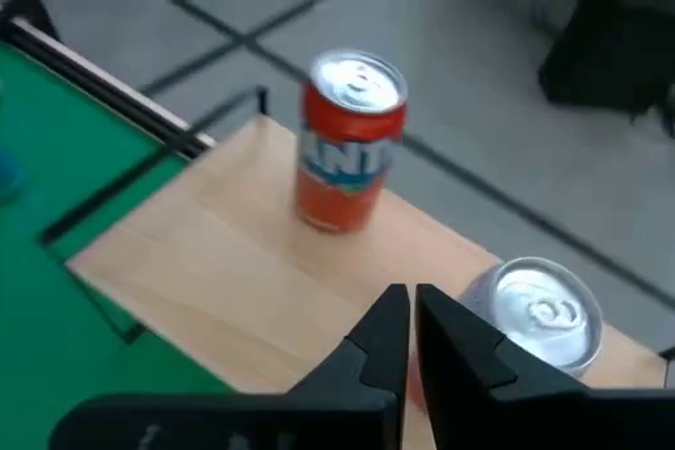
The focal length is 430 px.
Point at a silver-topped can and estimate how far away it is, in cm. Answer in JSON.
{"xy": [536, 319], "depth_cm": 18.9}
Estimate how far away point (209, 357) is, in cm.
26.4
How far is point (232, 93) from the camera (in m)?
1.738
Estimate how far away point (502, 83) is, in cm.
221.1
